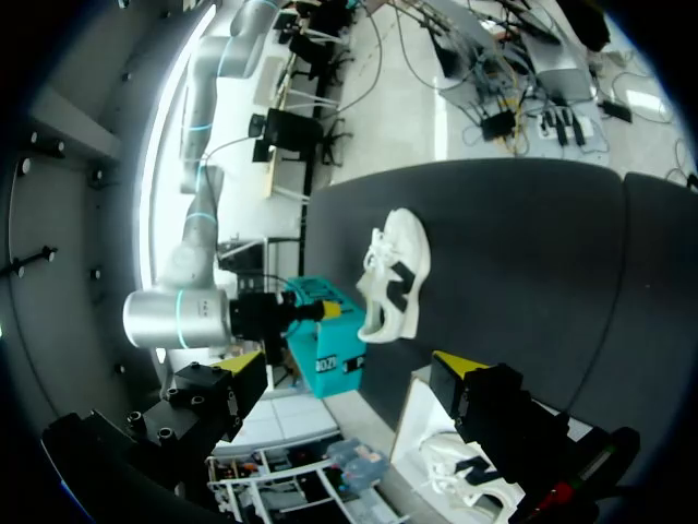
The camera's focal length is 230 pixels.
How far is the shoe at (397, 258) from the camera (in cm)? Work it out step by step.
Physical size ≈ 27.5 cm
Edges: (379, 341), (408, 210)
Size in the image = sqrt((408 - 379)^2 + (341 - 210)^2) = 134 px
Distance = focal length * physical size / size in the image = 230 * 27.5 / 134 = 47.2 cm
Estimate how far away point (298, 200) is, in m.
3.273
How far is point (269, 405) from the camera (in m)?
2.901
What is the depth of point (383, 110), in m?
1.701
